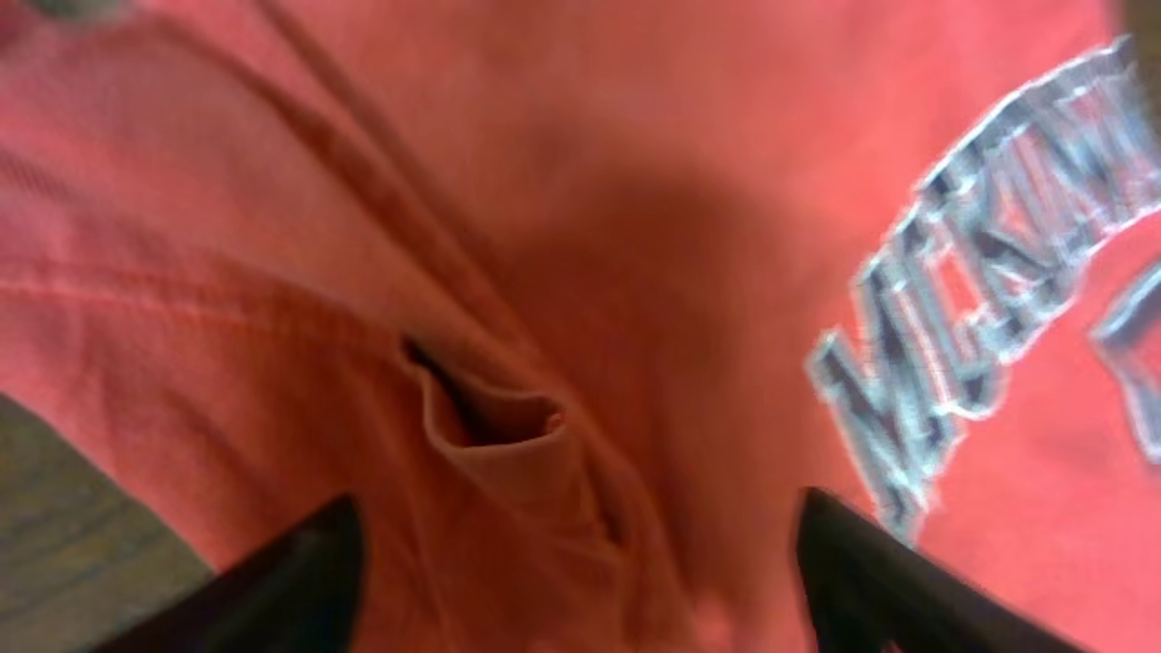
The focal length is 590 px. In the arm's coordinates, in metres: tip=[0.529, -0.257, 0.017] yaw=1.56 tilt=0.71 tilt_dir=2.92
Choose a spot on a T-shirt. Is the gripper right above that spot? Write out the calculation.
T-shirt: pixel (566, 272)
Spot straight below the gripper: (561, 532)
Offset right in the picture ≈ 0.000 m
Offset up in the picture ≈ 0.051 m
Picture right, in the arm's axes = (cos(yaw), sin(yaw)) = (cos(1.56), sin(1.56)) = (0.011, 1.000)
Picture up, in the arm's axes = (-sin(yaw), cos(yaw)) = (-1.000, 0.011)
Move = offset right × picture right + offset up × picture up = 0.000 × (0.011, 1.000) + 0.051 × (-1.000, 0.011) = (-0.051, 0.001) m
Target = tip + move = (0.529, -0.257) + (-0.051, 0.001) = (0.478, -0.256) m
Length of the move = √((-0.051)² + 0.001²) = 0.051 m
Lined up (within 0.02 m)? 0.051 ≥ 0.02, so no
